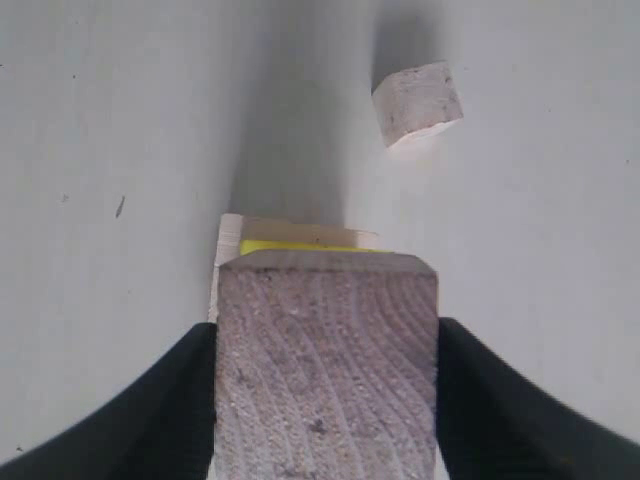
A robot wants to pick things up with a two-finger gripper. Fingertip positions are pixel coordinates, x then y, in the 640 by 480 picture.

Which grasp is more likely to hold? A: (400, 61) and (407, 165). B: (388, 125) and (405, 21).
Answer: A

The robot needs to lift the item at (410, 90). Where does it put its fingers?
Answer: [[350, 119], [465, 107]]

